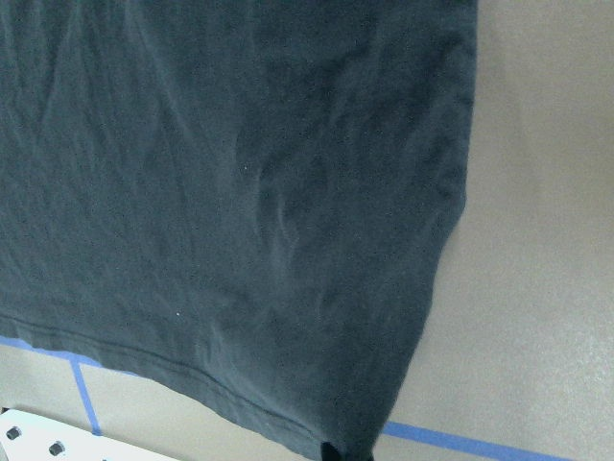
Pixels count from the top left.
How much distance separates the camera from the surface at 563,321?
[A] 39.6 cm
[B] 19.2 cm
[B]
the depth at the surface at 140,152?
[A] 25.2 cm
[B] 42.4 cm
[A]
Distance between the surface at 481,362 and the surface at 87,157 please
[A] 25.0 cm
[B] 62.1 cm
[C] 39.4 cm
[A]
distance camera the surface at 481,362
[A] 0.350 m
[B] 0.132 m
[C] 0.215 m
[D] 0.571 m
[C]
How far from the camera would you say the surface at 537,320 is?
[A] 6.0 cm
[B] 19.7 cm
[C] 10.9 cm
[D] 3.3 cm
[B]
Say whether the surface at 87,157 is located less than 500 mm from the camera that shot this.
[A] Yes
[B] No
[A]
